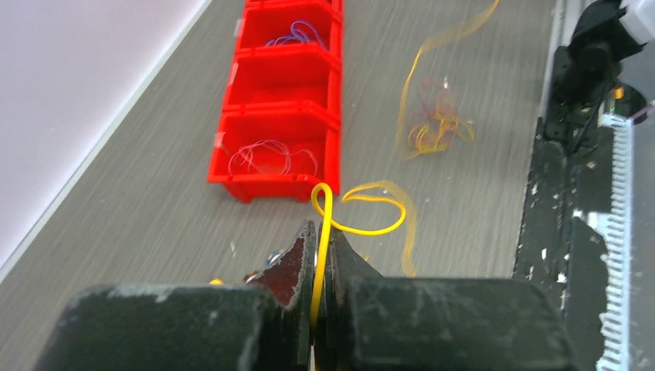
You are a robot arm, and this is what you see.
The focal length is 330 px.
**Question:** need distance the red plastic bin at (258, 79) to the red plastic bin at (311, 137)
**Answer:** Approximately 160 mm.

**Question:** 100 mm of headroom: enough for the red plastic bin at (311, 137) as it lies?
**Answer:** yes

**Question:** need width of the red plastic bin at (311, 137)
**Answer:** I'd estimate 128 mm.

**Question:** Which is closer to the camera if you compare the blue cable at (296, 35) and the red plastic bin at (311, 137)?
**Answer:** The red plastic bin, by the look of it.

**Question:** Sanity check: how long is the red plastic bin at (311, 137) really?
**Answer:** Best guess, 183 mm.

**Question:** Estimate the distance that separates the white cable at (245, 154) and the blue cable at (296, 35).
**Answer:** Roughly 269 mm.

